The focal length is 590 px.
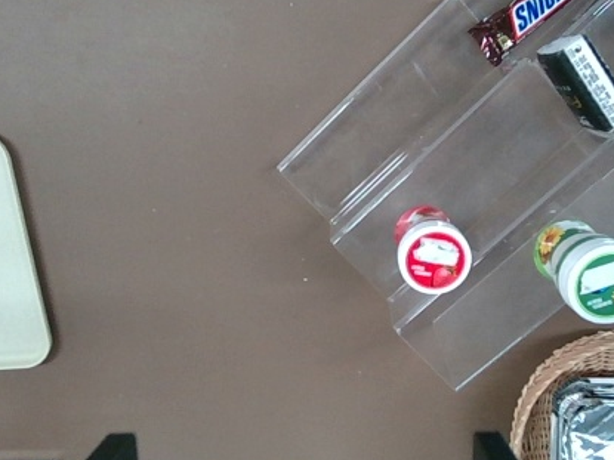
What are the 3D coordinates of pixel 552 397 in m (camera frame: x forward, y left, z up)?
(0.589, -0.253, -0.172)

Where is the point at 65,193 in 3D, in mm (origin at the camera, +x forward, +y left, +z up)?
(611, 242, 37)

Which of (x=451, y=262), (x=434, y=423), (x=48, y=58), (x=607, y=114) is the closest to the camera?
(x=451, y=262)

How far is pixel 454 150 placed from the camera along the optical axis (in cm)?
55.4

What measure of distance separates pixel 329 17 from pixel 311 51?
34 millimetres

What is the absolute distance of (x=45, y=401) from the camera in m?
0.68

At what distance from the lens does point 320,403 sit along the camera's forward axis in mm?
642

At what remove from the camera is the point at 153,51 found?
566mm

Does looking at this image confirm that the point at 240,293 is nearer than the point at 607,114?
No

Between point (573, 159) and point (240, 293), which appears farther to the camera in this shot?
point (240, 293)

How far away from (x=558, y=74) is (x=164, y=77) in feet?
1.16

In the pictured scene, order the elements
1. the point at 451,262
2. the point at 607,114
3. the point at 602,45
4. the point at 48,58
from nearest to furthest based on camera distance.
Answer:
1. the point at 451,262
2. the point at 607,114
3. the point at 602,45
4. the point at 48,58

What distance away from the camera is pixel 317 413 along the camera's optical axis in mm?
646

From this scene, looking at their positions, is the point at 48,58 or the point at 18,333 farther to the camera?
the point at 18,333

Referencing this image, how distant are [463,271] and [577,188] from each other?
210 millimetres

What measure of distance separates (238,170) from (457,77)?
22.9cm

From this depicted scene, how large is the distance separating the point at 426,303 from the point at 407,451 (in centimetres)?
21.7

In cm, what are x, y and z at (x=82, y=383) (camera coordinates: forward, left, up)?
(66.4, 24.6, -16.9)

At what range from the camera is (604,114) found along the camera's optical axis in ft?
1.38

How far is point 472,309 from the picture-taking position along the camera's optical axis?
1.745 feet

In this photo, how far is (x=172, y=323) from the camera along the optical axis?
63.5 cm

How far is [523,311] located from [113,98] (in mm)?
432

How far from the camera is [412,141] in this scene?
0.56 meters
